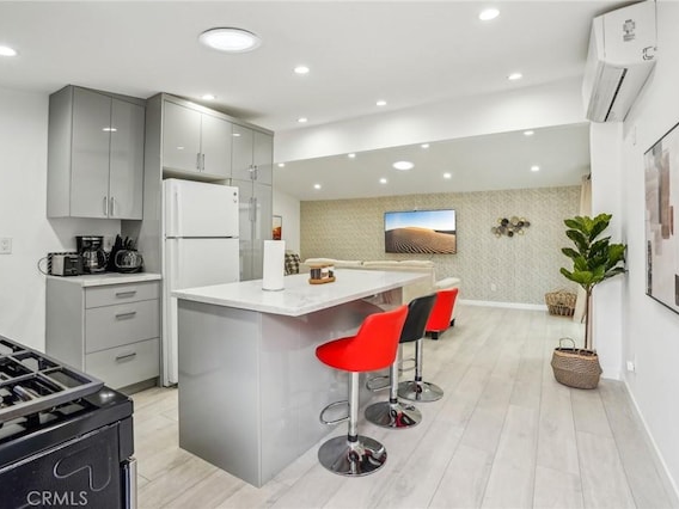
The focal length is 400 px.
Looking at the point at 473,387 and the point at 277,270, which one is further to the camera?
the point at 473,387

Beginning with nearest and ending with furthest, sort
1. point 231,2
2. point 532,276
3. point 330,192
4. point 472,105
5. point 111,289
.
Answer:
point 231,2
point 111,289
point 472,105
point 532,276
point 330,192

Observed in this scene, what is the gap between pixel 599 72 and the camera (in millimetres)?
2462

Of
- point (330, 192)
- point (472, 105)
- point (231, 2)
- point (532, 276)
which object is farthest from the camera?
point (330, 192)

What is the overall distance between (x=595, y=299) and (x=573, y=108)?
65.9 inches

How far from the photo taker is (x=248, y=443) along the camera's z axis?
2.04 metres

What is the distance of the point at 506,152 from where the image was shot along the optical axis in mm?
5319

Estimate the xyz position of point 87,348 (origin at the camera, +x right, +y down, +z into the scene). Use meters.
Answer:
(-1.89, 0.71, 3.01)

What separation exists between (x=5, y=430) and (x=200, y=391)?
5.27ft

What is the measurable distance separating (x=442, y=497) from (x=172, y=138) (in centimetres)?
334

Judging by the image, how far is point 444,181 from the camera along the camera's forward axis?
270 inches

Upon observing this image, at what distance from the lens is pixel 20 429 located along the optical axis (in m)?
0.72

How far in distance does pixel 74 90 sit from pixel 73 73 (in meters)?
0.25

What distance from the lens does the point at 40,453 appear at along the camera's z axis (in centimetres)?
72

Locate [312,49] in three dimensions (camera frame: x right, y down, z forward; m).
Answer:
(-0.19, -1.43, 2.79)

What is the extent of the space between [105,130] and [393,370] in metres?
3.06

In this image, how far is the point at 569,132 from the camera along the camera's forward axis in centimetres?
443

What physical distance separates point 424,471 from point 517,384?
1.63 m

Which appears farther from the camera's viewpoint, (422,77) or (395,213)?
(395,213)

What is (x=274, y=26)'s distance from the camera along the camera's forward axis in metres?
2.49

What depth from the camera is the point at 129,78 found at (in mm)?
3153

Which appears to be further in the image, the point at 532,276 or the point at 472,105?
the point at 532,276

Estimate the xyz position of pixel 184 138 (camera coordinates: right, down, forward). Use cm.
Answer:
(-139, -105, 361)
